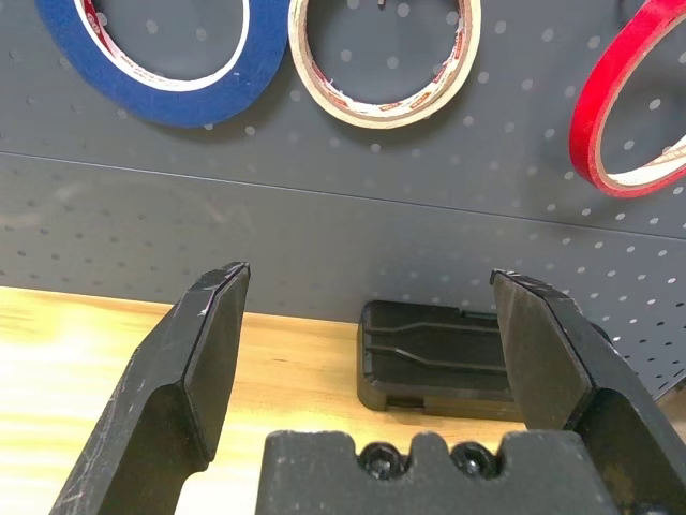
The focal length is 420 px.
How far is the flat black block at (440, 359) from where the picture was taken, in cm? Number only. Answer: 30.5
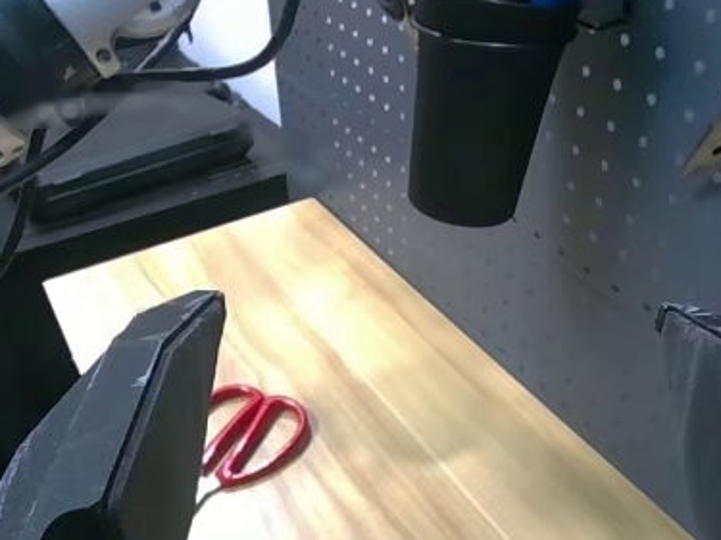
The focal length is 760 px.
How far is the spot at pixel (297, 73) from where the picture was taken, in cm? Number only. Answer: 77.7
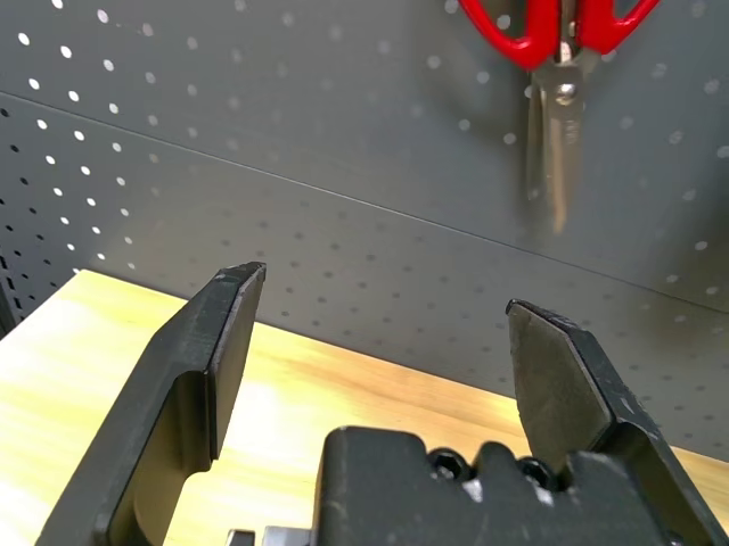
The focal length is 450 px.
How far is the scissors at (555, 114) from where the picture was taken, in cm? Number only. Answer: 19.0
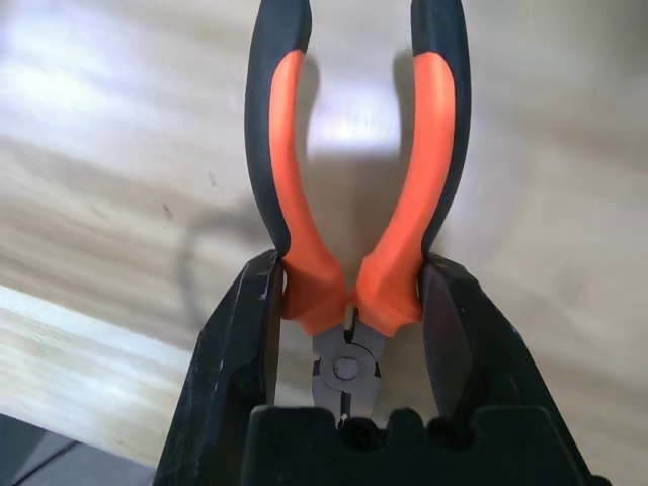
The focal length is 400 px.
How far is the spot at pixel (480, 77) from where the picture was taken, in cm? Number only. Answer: 13.3
